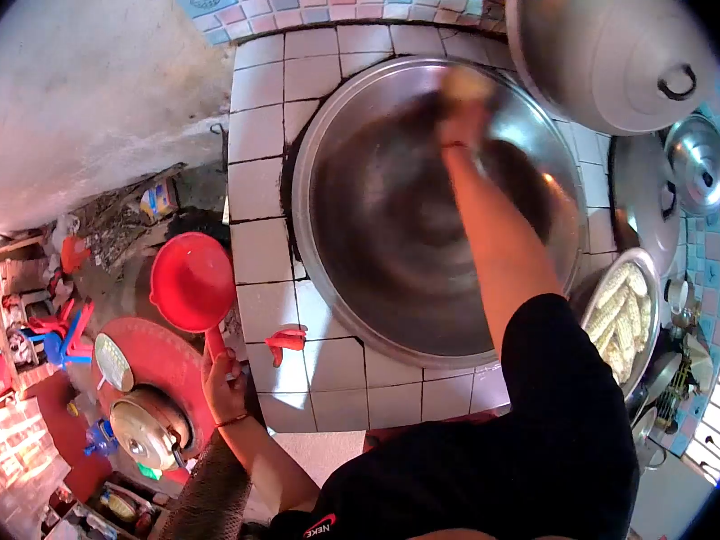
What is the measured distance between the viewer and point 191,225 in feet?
3.63

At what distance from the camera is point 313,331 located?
43.5 centimetres

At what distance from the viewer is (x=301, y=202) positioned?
0.41m

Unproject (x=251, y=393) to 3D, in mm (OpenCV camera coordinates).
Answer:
(-192, 221, 433)

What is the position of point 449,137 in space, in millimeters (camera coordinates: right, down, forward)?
(183, -268, 498)

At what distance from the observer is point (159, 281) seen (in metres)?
0.43

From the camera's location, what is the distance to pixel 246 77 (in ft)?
1.27

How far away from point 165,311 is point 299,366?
0.939 ft

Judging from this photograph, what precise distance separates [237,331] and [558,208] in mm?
673

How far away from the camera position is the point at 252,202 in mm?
408

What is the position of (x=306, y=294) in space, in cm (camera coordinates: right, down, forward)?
(-8.4, 3.9, 42.9)

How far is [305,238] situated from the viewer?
0.42 m

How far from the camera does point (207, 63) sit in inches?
16.43

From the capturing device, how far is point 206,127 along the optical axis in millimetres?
761

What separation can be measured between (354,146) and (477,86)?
0.922 ft
